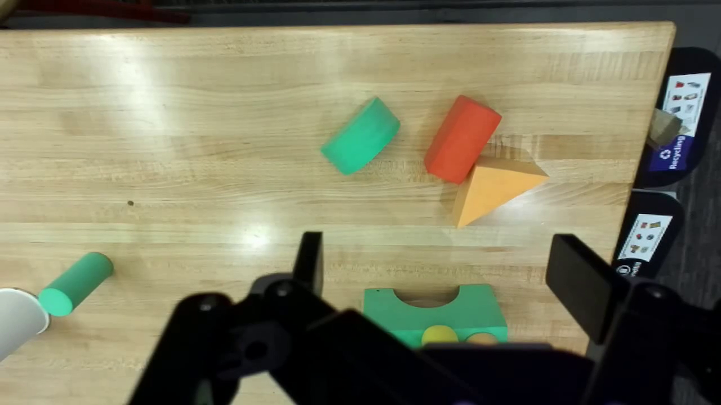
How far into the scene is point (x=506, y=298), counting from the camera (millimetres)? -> 502 mm, roughly.
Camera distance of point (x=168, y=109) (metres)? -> Maybe 0.431 m.
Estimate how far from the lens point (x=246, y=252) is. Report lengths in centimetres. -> About 49.9 cm from the camera.
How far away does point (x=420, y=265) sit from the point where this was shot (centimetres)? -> Point (x=420, y=265) sits about 49.2 cm away.
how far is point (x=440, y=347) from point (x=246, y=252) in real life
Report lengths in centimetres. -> About 43.5 cm apart.
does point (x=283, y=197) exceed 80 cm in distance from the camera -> no
